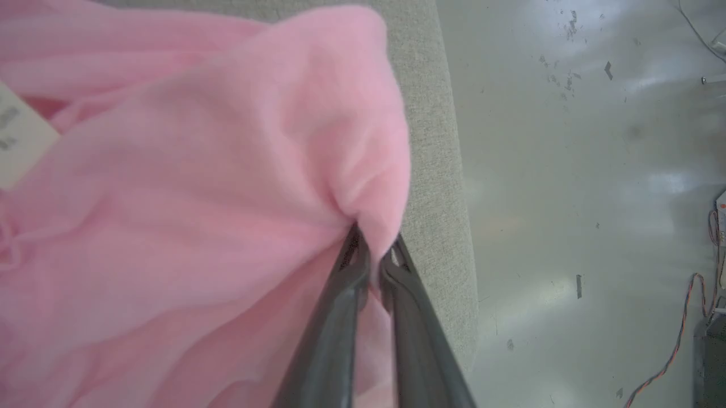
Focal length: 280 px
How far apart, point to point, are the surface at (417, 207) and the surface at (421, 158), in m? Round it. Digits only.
0.03
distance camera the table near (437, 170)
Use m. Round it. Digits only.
0.19
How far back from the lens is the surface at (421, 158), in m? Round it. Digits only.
0.18
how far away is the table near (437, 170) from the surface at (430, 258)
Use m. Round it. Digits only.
0.06
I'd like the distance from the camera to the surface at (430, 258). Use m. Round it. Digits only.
0.18
